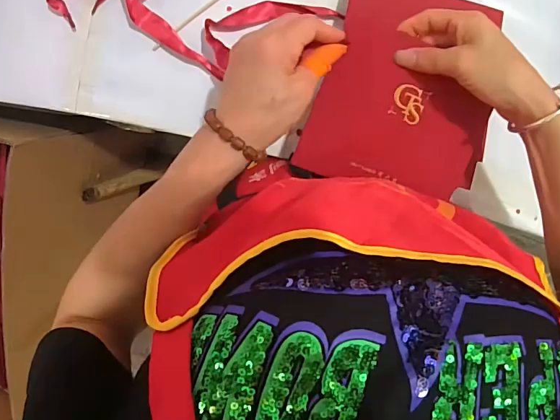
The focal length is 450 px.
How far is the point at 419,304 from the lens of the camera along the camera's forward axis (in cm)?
17.6

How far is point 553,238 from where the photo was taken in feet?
0.944

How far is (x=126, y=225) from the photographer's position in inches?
12.05

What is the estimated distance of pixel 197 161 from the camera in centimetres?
29.9

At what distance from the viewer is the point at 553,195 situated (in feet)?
0.922

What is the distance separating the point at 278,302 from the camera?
0.175 m

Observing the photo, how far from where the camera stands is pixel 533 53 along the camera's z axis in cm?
37.7

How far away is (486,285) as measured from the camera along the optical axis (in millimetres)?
184

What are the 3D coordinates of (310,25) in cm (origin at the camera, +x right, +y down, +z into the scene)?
(1.8, -12.6, 28.4)

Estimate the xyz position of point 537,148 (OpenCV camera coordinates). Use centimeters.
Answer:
(18.1, -4.9, 27.8)

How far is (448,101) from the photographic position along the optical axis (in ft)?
1.079
